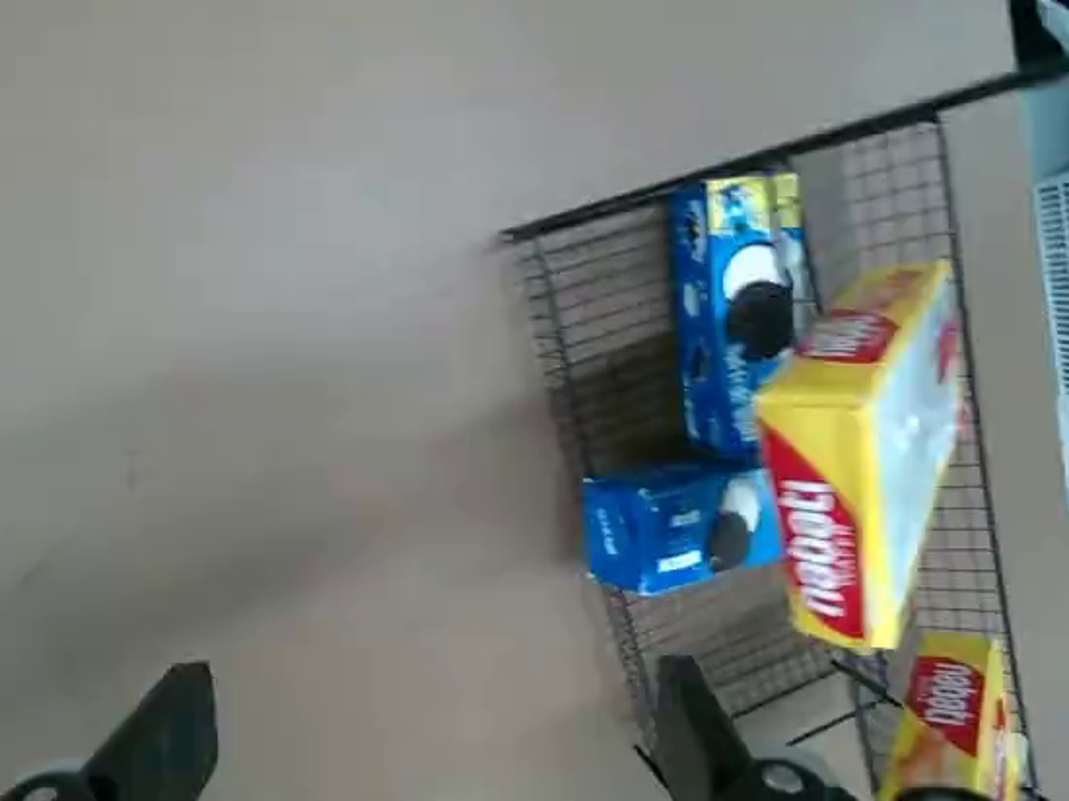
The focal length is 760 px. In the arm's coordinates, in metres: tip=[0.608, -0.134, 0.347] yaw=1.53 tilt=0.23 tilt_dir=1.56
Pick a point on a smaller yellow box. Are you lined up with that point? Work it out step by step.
Smaller yellow box: at (953, 716)
Spot straight below the gripper: (353, 432)
Error right in the picture ≈ 0.272 m
Error up in the picture ≈ -0.121 m
Picture right, in the arm's axes = (cos(yaw), sin(yaw)) = (cos(1.53), sin(1.53)) = (0.041, 0.999)
Picture up, in the arm's axes = (-sin(yaw), cos(yaw)) = (-0.999, 0.041)
Move = error right × picture right + error up × picture up = 0.272 × (0.041, 0.999) + (-0.121) × (-0.999, 0.041) = (0.132, 0.267) m
New position = tip + move = (0.608, -0.134) + (0.132, 0.267) = (0.740, 0.133) m
Length of the move = √(0.132² + 0.267²) = 0.298 m
Lined up (within 0.02 m)? 0.298 ≥ 0.02, so no
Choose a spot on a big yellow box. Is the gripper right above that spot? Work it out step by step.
Big yellow box: at (852, 467)
Spot straight below the gripper: (353, 432)
Error right in the picture ≈ 0.139 m
Error up in the picture ≈ 0.025 m (measured in the arm's xy plane; from this camera angle, the point appears below the landing spot)
Picture right, in the arm's axes = (cos(yaw), sin(yaw)) = (cos(1.53), sin(1.53)) = (0.041, 0.999)
Picture up, in the arm's axes = (-sin(yaw), cos(yaw)) = (-0.999, 0.041)
Move = error right × picture right + error up × picture up = 0.139 × (0.041, 0.999) + 0.025 × (-0.999, 0.041) = (-0.019, 0.140) m
New position = tip + move = (0.608, -0.134) + (-0.019, 0.140) = (0.589, 0.006) m
Length of the move = √((-0.019)² + 0.140²) = 0.141 m
Lined up (within 0.02 m)? 0.141 ≥ 0.02, so no
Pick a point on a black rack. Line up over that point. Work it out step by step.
Black rack: at (609, 348)
Spot straight below the gripper: (353, 432)
Error right in the picture ≈ 0.173 m
Error up in the picture ≈ 0.051 m
Picture right, in the arm's axes = (cos(yaw), sin(yaw)) = (cos(1.53), sin(1.53)) = (0.041, 0.999)
Picture up, in the arm's axes = (-sin(yaw), cos(yaw)) = (-0.999, 0.041)
Move = error right × picture right + error up × picture up = 0.173 × (0.041, 0.999) + 0.051 × (-0.999, 0.041) = (-0.044, 0.175) m
New position = tip + move = (0.608, -0.134) + (-0.044, 0.175) = (0.564, 0.041) m
Length of the move = √((-0.044)² + 0.175²) = 0.180 m
Lined up before the move (within 0.02 m)? 0.180 ≥ 0.02, so no
